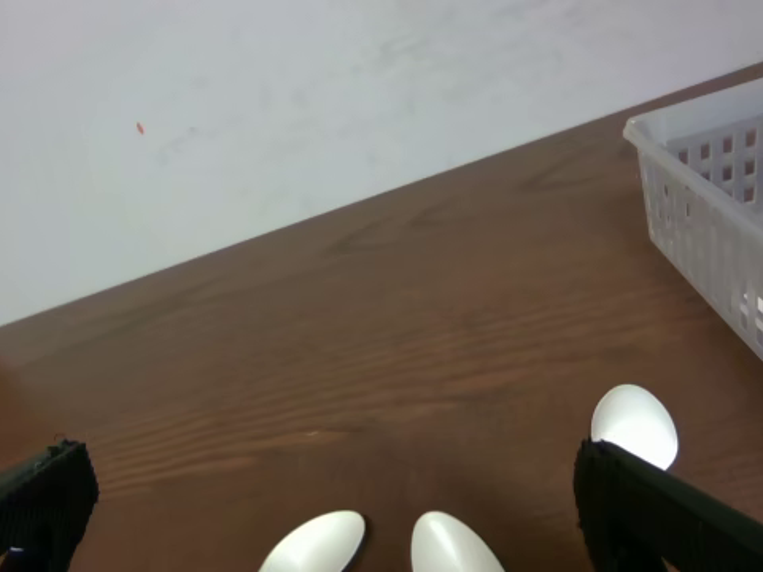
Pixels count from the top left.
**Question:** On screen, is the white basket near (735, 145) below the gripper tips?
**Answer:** no

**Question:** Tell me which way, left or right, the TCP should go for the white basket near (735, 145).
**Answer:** right

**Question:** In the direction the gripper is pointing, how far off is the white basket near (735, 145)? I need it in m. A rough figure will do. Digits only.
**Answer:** 0.27

